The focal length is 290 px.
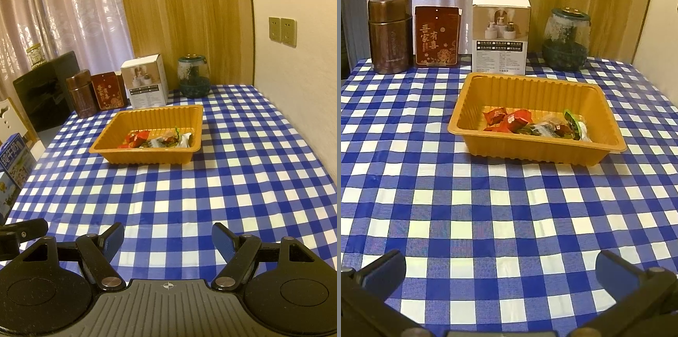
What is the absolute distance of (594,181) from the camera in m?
0.457

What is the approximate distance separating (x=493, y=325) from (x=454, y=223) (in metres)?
0.146

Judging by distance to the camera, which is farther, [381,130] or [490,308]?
[381,130]

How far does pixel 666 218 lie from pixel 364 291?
1.474 ft

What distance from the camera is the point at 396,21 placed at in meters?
0.592

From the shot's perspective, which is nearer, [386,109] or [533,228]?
[533,228]

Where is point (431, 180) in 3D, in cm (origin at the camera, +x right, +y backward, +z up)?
(-11.7, -42.5, -1.7)

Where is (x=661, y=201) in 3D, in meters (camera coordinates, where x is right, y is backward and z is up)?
(0.254, -0.437, -0.053)

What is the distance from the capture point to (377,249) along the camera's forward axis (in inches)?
12.81

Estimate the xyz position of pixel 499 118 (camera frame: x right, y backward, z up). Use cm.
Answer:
(-1.9, -54.3, 9.5)

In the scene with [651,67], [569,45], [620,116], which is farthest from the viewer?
[651,67]

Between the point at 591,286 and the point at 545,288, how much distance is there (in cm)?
5.8

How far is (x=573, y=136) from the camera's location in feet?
1.682

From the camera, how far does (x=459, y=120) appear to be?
443 millimetres

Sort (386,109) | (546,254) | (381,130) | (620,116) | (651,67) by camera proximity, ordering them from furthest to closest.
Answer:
(651,67) → (620,116) → (386,109) → (381,130) → (546,254)

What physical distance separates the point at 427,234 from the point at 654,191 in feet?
1.212

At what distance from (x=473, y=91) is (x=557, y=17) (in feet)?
1.061

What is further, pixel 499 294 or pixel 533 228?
pixel 533 228

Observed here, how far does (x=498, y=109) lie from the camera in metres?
0.549

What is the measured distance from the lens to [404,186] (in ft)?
1.341

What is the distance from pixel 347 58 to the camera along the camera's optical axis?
787 mm

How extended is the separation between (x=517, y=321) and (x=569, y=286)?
7.8 cm

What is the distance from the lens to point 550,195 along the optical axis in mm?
426
